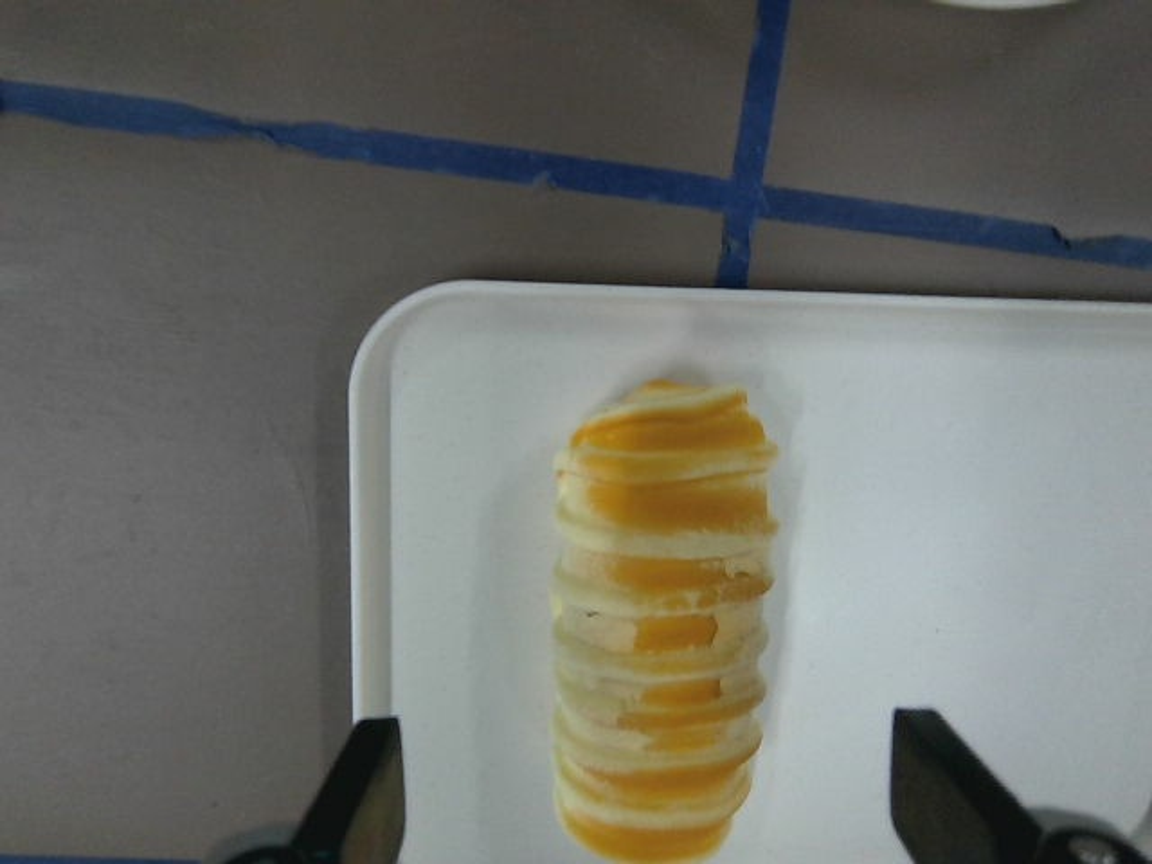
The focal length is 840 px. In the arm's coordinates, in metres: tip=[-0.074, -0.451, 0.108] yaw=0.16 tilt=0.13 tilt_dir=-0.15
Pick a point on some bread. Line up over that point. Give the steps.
Bread: at (665, 614)
Spot straight below the gripper: (592, 605)
Offset right in the image ≈ 0.020 m
Offset up in the image ≈ -0.002 m
Image right, in the arm's axes = (cos(yaw), sin(yaw)) = (cos(0.16), sin(0.16)) = (0.987, 0.159)
Image up, in the arm's axes = (-sin(yaw), cos(yaw)) = (-0.159, 0.987)
Move = offset right × image right + offset up × image up = 0.020 × (0.987, 0.159) + (-0.002) × (-0.159, 0.987) = (0.020, 0.001) m
Goal = tip + move = (-0.074, -0.451) + (0.020, 0.001) = (-0.054, -0.450) m
Length of the move = √(0.020² + 0.001²) = 0.02002 m
Lined up before moving (within 0.02 m)? 0.02002 ≥ 0.02, so no
